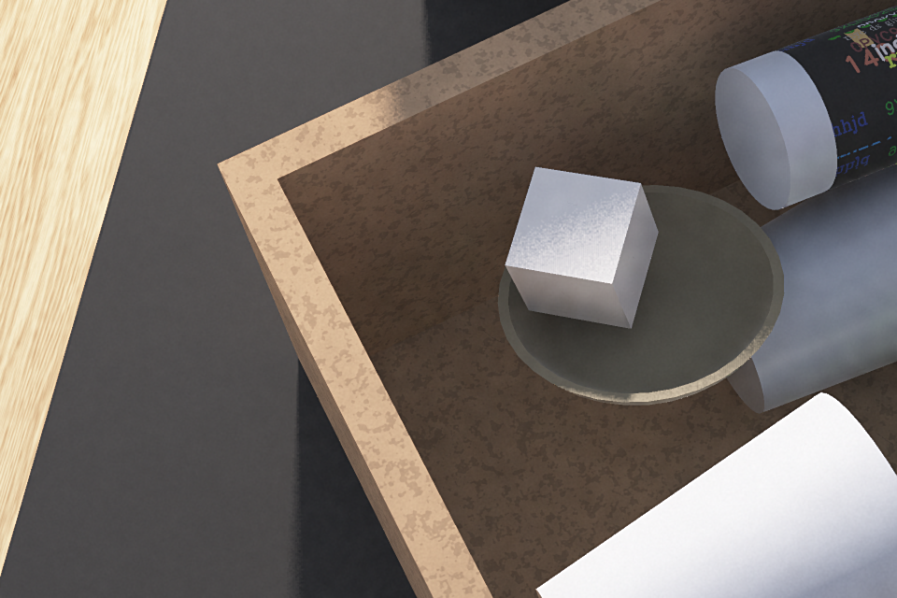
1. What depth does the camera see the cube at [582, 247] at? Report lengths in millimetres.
574 mm
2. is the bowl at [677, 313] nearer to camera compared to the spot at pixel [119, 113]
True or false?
true
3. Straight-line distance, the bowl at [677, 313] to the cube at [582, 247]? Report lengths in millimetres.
48 mm
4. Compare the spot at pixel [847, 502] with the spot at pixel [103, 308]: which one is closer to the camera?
the spot at pixel [847, 502]
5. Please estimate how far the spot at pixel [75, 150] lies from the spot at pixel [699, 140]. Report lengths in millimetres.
885 mm
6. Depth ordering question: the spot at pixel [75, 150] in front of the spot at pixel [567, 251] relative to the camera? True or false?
false
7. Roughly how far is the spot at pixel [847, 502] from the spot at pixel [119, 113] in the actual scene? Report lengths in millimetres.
1055 mm
